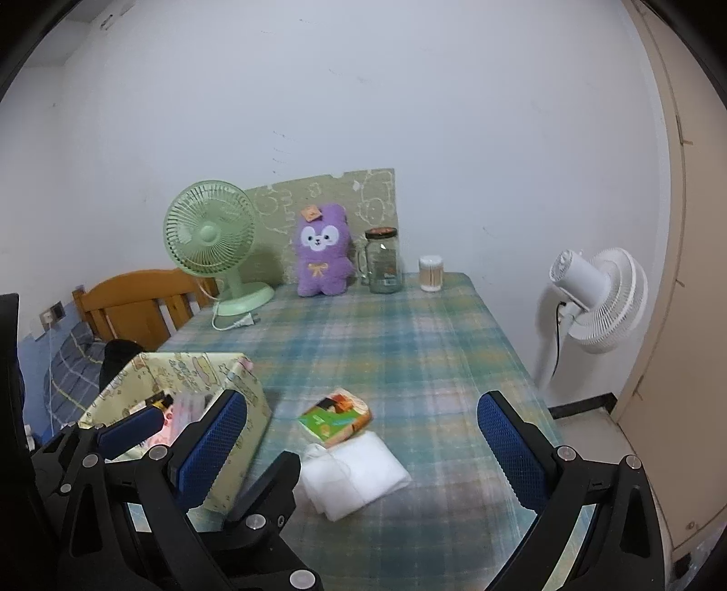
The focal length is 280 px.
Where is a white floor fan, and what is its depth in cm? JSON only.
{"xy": [599, 310], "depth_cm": 49.2}
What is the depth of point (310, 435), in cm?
28.2
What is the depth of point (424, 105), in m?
0.52
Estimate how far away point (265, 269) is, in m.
0.75
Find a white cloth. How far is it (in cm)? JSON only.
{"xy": [341, 478], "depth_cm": 21.9}
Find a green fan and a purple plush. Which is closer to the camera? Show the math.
Green fan: at (210, 220), depth ≈ 49.3 cm
Purple plush: at (324, 238), depth ≈ 62.3 cm
Comparison: 49.3 < 62.3
Answer: green fan
